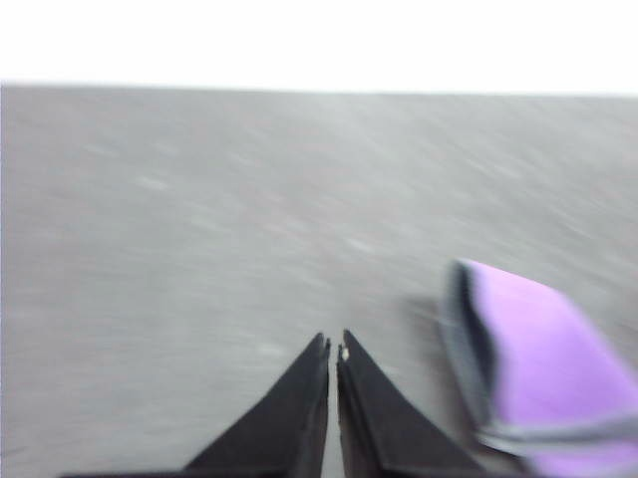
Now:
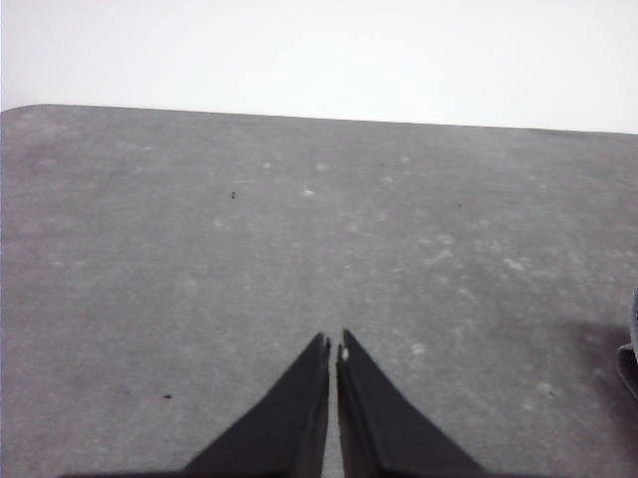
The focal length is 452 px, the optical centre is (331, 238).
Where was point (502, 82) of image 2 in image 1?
[347, 46]
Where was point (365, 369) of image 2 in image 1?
on the gripper
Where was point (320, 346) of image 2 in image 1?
on the gripper
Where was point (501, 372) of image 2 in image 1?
hidden
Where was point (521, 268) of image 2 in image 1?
[366, 247]
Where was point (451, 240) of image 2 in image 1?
[302, 225]
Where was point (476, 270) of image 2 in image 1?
[325, 255]
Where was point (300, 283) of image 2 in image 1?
[148, 296]
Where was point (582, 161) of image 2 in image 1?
[421, 126]
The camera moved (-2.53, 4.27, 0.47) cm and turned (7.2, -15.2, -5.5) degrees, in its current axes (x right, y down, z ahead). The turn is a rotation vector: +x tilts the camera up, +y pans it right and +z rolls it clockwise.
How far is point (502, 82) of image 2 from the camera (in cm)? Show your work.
Match in image 1: (347, 46)
Lens distortion: small
Corrected for the turn = (347, 46) rotated by (-7.2, 15.2, 5.5) degrees = (484, 111)
Parallax in y = 111 - 82 = 29 px
Pixels from centre = 111 - 238 = -127 px
Depth = (focal length * move down - pixels from centre * move ahead) / parallax = (452 * 4.27 - (-127) * 0.47) / 29 = (1930.04 - (-59.69)) / 29 = 1989.73 / 29 = 68.6 cm
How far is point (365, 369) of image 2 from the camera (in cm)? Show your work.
Match in image 1: it moves with the camera, so can't triangulate
Depth by eye ~ 10.3 cm
